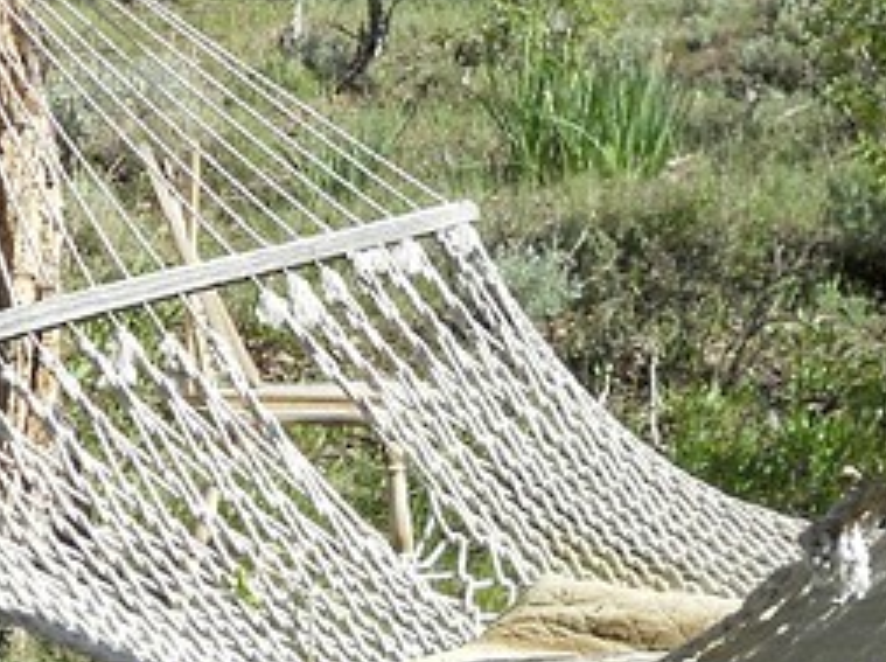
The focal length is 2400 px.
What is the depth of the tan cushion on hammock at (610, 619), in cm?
259.8
